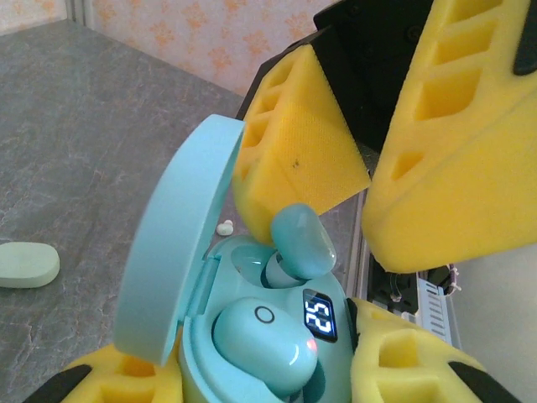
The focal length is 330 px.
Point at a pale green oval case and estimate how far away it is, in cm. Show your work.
Position in the image: (25, 264)
Endpoints: (30, 242), (30, 288)
Size in pixels = 288 - 242 = 46 px
Real size: about 4.4 cm
Distance = focal length * real size / size in pixels = 330 * 4.4 / 46 = 31.6 cm
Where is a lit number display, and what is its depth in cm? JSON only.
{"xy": [319, 315], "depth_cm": 8.0}
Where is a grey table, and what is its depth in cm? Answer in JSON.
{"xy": [101, 126], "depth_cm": 50.6}
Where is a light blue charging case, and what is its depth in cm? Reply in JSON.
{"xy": [210, 336], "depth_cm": 6.5}
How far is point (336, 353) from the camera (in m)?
0.074
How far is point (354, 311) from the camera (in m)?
0.086
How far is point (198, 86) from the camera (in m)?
0.680
